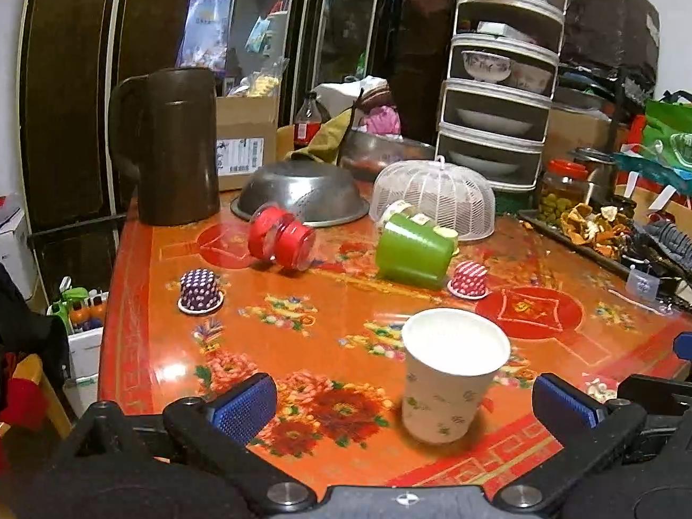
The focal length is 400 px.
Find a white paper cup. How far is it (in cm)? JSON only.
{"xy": [452, 375], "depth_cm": 22.6}
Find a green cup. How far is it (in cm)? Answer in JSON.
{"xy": [413, 251], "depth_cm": 46.5}
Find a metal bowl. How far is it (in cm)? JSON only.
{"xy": [302, 196], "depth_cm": 61.3}
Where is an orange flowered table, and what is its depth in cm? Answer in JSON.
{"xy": [318, 328], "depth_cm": 38.4}
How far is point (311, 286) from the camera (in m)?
0.453
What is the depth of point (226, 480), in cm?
6.1
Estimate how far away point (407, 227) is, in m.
0.469
